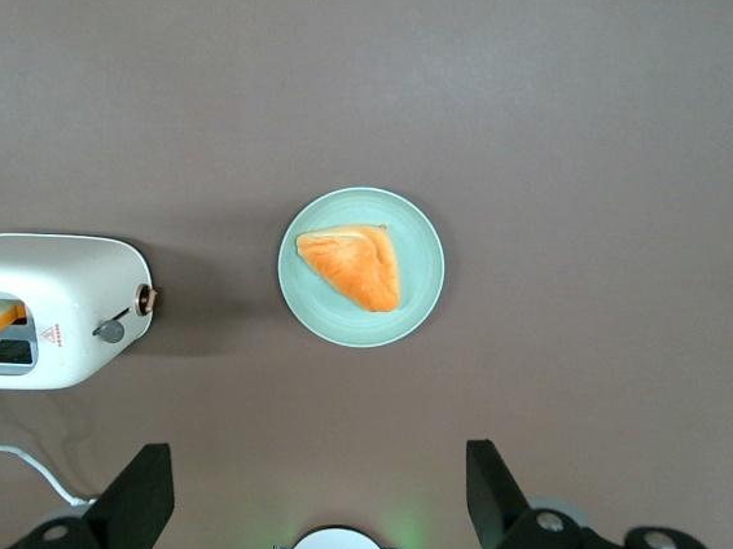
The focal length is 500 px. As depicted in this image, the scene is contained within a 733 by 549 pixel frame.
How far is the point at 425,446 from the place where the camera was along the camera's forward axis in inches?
27.13

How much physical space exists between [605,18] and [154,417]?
74.7 centimetres

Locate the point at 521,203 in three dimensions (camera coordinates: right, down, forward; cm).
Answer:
(18.5, -8.5, 60.0)

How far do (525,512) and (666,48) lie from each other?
2.037 ft

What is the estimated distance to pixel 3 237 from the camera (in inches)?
23.07

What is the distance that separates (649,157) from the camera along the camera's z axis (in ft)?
1.922

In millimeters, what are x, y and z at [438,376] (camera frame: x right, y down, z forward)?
(94, 133, 661)

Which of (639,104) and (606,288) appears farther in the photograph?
(606,288)

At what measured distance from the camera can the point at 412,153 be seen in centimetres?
58.5

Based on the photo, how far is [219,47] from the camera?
55.5cm

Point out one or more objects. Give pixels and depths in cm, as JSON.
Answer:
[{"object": "toaster button", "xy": [108, 329], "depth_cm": 49.5}, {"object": "cream-white toaster", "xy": [60, 279], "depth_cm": 47.8}, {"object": "green plate", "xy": [416, 311], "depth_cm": 62.1}, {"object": "round brownish dial", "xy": [145, 297], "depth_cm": 59.4}]

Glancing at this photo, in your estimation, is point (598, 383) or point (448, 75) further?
point (598, 383)

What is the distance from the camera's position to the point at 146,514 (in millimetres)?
122

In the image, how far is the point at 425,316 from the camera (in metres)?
0.618

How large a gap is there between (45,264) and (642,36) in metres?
0.682

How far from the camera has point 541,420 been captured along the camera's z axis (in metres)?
0.678

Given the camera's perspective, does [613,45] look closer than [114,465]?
Yes

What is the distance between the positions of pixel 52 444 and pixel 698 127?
933 millimetres
